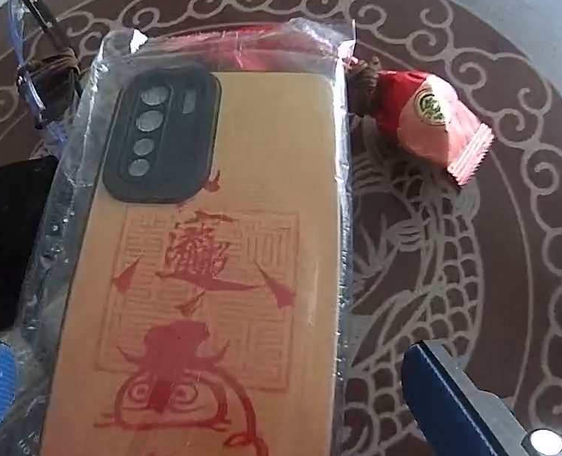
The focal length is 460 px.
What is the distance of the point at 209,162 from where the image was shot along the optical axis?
0.138m

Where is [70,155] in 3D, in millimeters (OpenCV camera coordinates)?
(-70, -24, 142)

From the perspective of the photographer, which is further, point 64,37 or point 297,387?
point 64,37

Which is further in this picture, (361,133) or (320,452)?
(361,133)

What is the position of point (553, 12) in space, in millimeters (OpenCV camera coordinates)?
(160, -117, 207)

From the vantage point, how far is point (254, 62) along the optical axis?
6.07 inches

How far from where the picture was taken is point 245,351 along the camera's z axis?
0.115 meters

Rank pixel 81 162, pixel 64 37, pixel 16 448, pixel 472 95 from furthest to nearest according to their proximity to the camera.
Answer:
pixel 64 37
pixel 472 95
pixel 81 162
pixel 16 448

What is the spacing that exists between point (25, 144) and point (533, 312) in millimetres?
232

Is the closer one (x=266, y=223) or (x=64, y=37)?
(x=266, y=223)

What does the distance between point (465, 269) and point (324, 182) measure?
0.070 meters

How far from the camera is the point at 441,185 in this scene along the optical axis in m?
0.175

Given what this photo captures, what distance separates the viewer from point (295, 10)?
0.688 feet

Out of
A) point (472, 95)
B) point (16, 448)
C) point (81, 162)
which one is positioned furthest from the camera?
point (472, 95)

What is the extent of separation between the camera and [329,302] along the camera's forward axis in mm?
120

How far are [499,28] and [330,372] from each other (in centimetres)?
19.2

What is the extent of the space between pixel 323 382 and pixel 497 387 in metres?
0.080

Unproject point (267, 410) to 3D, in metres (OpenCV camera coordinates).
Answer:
(-0.002, 0.046, 0.110)

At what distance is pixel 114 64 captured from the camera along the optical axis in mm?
158

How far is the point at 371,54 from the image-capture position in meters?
0.198

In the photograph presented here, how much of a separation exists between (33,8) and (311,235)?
0.672ft

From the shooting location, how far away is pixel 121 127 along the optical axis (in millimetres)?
145

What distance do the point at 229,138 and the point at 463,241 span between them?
0.096 m
